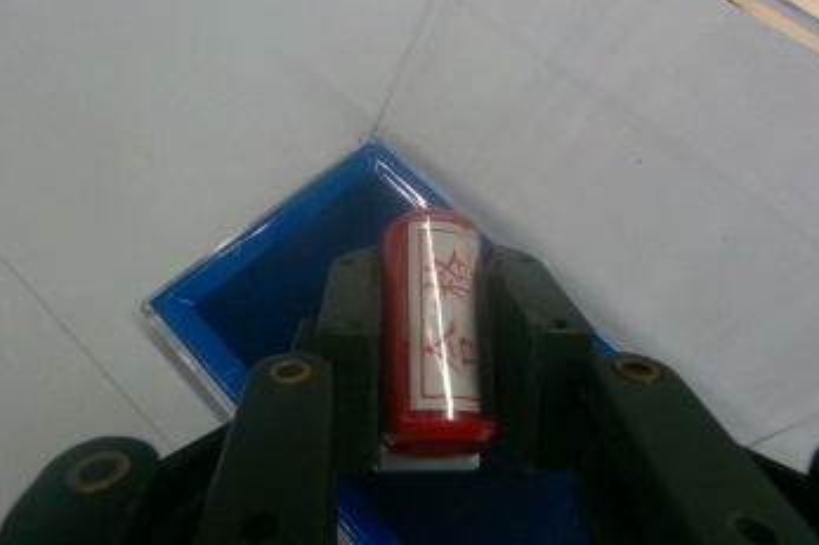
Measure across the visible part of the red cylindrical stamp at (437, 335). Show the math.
True span ≈ 4.4 cm
Edges: (435, 210), (439, 456)
Span in pixels = √((439 − 435)² + (456 − 210)²) = 246 px
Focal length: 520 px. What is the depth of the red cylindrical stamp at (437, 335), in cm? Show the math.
Depth = focal length × true span / span in pixels = 520 × 4.4 / 246 = 9.3 cm
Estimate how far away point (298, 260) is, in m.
0.144
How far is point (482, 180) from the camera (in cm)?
18.1
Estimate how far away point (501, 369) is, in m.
0.084
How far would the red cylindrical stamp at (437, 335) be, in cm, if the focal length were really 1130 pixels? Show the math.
Depth = focal length × true span / span in pixels = 1130 × 4.4 / 246 = 20.2 cm
